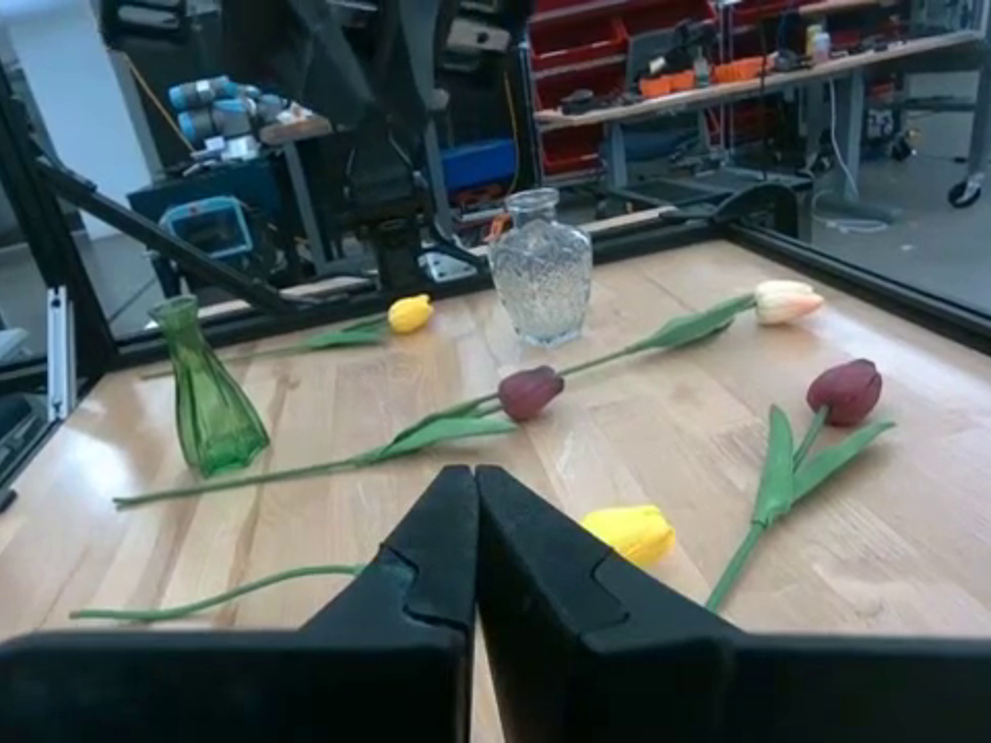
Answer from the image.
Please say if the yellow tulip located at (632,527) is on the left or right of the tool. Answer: Right
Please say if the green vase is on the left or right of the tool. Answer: Left
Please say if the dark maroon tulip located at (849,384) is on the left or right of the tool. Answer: Right
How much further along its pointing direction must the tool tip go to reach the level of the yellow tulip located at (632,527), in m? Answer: 0.167 meters
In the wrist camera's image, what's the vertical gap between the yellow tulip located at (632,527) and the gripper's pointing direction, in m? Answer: Down by 0.118 meters
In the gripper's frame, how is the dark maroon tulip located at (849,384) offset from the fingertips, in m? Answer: Right by 0.245 meters, down by 0.086 meters and forward by 0.266 meters
